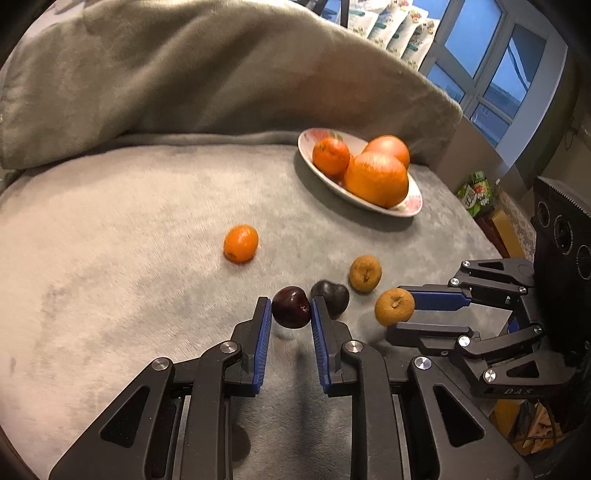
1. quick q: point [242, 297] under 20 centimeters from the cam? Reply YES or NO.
YES
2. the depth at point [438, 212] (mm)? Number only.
324
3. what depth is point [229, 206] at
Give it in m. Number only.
0.19
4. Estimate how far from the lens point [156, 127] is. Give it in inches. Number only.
8
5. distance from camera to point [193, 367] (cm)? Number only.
7
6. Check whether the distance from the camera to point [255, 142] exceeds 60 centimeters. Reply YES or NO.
NO
